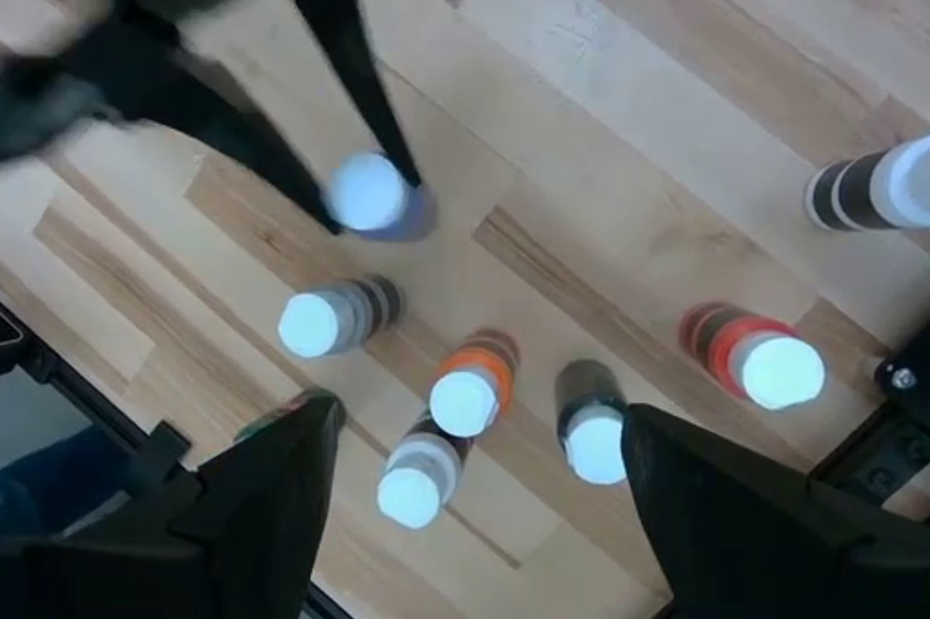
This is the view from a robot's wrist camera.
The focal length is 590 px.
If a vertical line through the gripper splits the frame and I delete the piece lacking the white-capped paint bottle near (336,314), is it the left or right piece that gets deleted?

Right

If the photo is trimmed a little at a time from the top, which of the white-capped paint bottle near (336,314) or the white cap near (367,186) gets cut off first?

The white cap

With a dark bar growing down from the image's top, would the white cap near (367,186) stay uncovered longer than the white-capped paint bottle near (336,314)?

No

